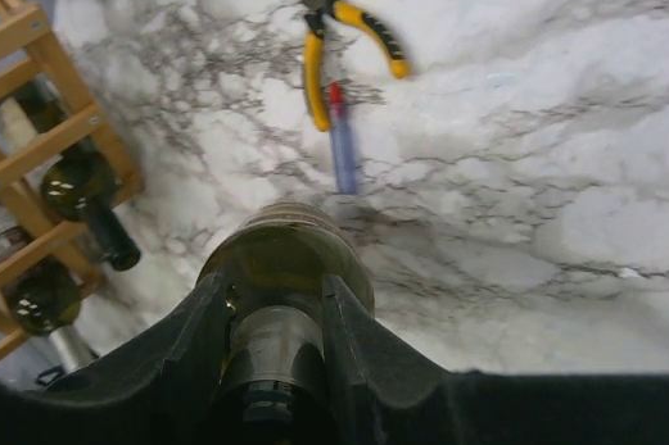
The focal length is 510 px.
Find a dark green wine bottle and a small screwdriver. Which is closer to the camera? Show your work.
Dark green wine bottle: at (78, 186), depth ~ 48.9 cm
Small screwdriver: at (340, 128), depth ~ 38.7 cm
Comparison: 38.7 < 48.9
Answer: small screwdriver
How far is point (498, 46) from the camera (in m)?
0.316
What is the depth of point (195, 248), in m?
0.514
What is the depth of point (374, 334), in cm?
9.5
